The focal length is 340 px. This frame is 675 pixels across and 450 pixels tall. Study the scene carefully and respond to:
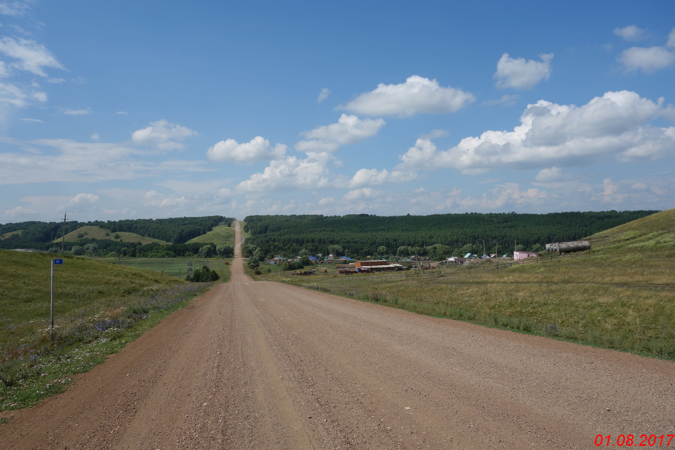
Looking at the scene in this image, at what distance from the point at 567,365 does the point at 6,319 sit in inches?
975

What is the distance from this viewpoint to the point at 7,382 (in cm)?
790

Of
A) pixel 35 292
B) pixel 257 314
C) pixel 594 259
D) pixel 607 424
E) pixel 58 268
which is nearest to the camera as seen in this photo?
pixel 607 424

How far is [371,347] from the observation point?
33.7ft

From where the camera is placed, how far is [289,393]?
688 cm

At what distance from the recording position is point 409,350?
9.84 metres

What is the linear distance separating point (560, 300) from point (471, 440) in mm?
16993

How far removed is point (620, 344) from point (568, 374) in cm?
408

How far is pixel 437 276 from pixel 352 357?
151 feet

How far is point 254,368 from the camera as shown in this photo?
28.2 feet

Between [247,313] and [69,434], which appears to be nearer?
[69,434]

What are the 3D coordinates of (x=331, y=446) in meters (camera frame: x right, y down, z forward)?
(-0.09, 3.23, 4.92)

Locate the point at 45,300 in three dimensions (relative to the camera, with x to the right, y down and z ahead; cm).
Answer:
(-2041, 525, 2355)

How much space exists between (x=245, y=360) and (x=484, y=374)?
242 inches

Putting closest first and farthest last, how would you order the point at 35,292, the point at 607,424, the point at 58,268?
the point at 607,424 → the point at 35,292 → the point at 58,268

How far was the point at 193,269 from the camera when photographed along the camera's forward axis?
255 ft

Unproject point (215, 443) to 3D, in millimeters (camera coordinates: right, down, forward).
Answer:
(-1828, 3284, 5062)

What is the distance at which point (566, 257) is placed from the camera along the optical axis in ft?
160

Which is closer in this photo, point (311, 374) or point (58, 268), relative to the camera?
point (311, 374)

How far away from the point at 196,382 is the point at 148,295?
26806 mm

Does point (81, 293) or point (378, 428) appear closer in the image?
point (378, 428)

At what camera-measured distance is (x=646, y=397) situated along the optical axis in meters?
6.16

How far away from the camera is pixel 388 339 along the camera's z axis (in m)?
11.3
